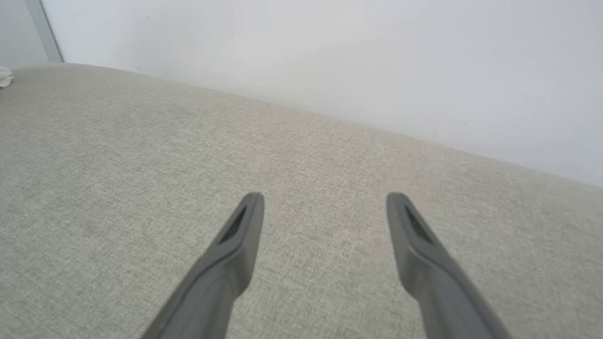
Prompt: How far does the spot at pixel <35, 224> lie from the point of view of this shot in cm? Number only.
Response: 19.5

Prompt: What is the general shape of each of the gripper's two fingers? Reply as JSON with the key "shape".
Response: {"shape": "long and tapered"}

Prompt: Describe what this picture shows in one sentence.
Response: Two grey gripper fingers reach out over a mostly empty, speckled grey-beige surface with a pale wall behind it and a bit of something white at the left edge.

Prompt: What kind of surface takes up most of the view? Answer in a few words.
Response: A plain, speckled grey-beige surface

